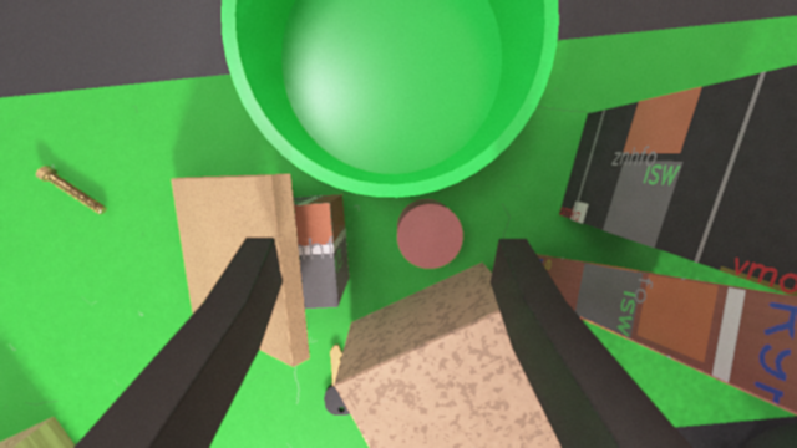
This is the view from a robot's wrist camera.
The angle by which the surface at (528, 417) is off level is 0°.
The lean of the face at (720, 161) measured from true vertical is 0°.
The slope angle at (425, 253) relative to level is 0°.
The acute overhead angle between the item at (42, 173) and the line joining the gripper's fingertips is 36°.
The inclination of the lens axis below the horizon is 80°.
